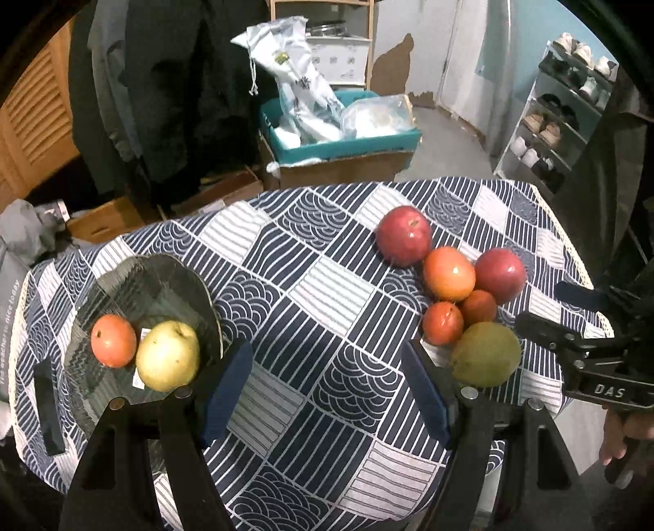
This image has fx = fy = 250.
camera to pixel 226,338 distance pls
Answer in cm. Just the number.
23.7
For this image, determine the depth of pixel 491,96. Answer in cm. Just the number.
104.3
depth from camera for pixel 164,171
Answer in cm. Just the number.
43.6
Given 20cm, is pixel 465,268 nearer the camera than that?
no
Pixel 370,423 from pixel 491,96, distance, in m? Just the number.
1.875
